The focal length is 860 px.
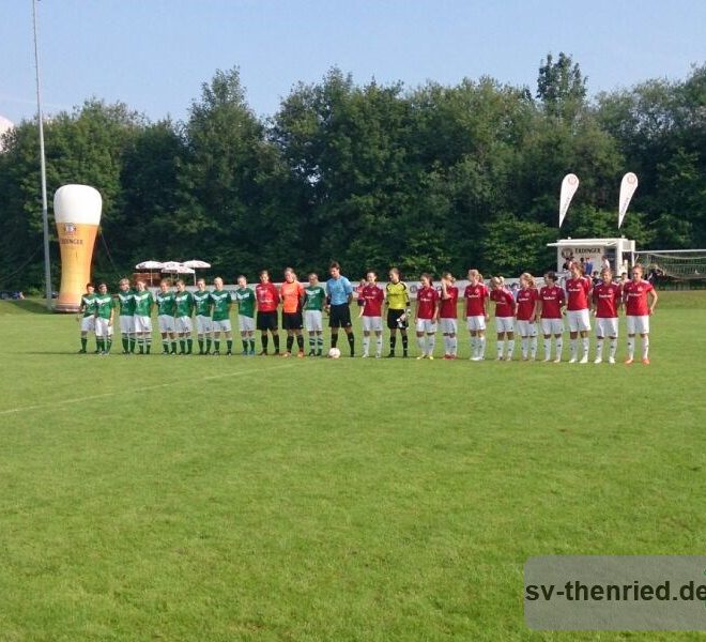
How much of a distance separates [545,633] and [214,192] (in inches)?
2355

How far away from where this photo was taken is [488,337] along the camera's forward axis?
2391 cm

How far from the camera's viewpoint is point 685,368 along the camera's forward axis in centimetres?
1545

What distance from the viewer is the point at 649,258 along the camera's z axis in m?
45.2

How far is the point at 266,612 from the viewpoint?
4832 mm

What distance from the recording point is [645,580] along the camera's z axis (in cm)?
512

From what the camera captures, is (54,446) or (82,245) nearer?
(54,446)

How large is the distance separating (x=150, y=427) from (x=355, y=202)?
158 feet

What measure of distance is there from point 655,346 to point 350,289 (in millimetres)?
7396

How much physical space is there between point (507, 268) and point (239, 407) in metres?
41.5

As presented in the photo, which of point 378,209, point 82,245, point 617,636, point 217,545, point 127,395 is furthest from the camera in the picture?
point 378,209

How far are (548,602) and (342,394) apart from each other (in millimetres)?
8214

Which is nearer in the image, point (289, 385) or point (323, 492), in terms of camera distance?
point (323, 492)

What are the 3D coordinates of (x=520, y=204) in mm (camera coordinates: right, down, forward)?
(10670, -7397, 54719)

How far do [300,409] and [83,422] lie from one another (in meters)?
2.79

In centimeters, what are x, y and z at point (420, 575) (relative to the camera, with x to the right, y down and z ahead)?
(42, 158, 533)

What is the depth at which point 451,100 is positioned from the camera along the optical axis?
58562 mm

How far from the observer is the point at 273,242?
6162 cm

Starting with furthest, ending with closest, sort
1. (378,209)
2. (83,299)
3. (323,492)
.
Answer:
(378,209), (83,299), (323,492)

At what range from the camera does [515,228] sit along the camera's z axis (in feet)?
171

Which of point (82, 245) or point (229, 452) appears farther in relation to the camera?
point (82, 245)

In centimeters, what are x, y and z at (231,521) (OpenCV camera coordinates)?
(-91, 150, 643)

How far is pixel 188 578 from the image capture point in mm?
5320
